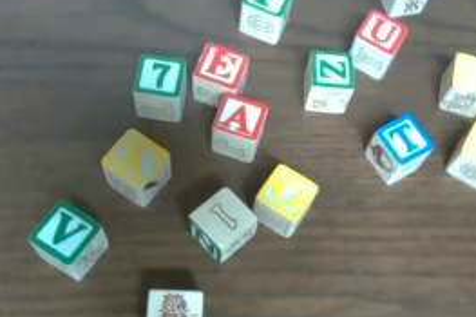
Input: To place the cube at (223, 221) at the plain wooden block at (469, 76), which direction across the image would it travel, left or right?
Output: right
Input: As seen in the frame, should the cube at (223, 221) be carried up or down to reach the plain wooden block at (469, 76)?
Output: up
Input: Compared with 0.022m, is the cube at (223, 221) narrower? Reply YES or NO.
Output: NO
